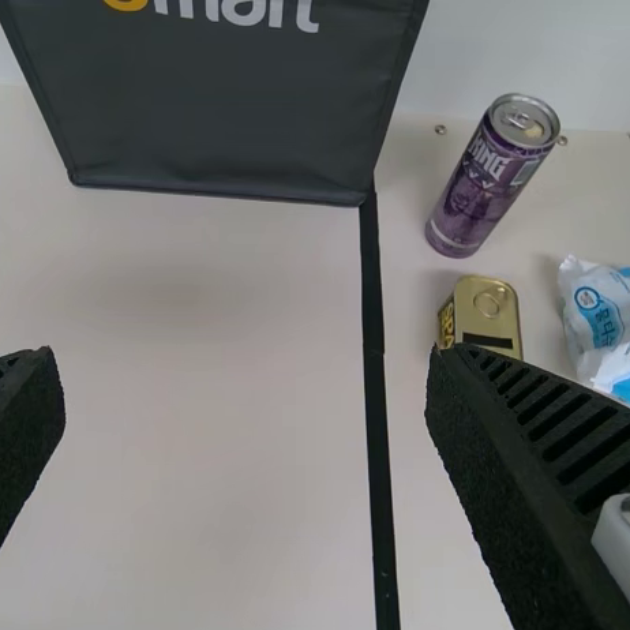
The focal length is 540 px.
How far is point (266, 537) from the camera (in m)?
0.402
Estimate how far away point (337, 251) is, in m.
0.516
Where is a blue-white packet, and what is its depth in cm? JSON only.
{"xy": [621, 333], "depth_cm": 43.6}
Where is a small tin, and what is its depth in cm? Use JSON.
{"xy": [483, 315], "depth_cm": 44.7}
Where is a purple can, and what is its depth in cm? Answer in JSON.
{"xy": [491, 177], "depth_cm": 41.9}
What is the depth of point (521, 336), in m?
0.445
